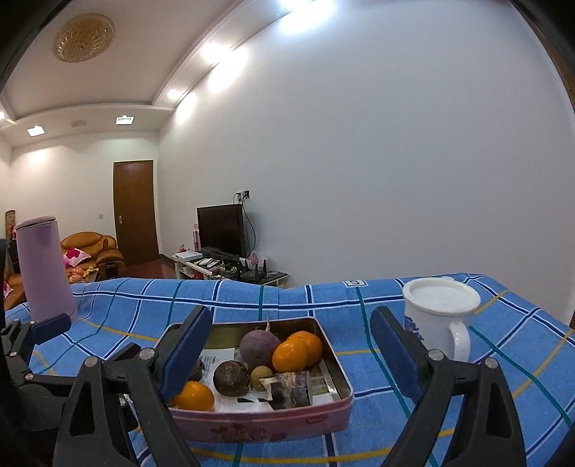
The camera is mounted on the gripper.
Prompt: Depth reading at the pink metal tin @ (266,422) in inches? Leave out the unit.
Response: 5.1

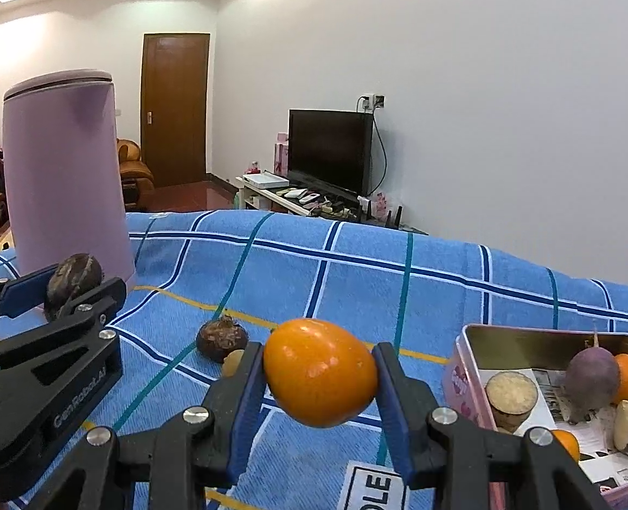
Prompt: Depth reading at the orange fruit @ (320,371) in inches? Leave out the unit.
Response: 3.7

